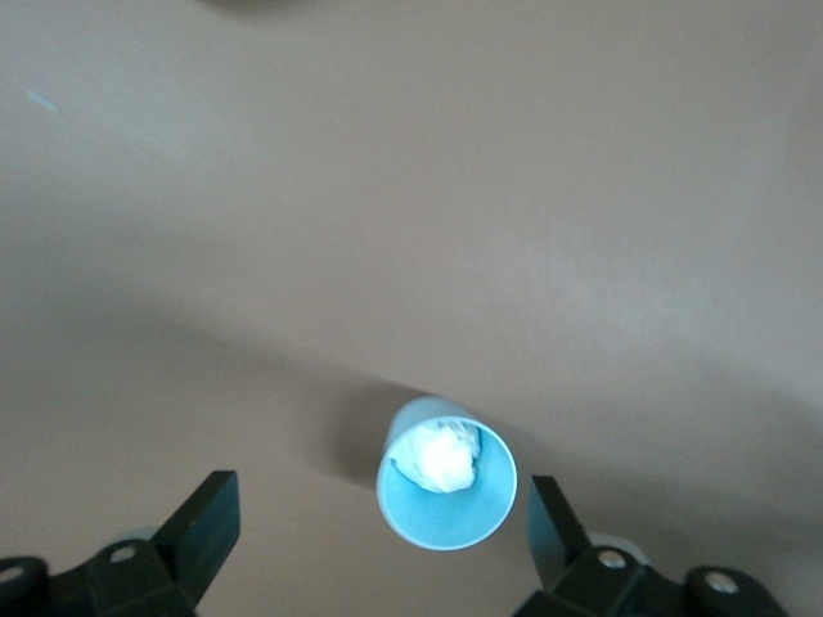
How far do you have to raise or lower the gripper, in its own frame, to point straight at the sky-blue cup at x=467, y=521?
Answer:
Down: 7.1 centimetres
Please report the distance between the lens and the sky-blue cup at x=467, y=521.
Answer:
29.3 centimetres
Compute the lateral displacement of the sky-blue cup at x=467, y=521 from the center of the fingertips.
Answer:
Right: 4.1 centimetres
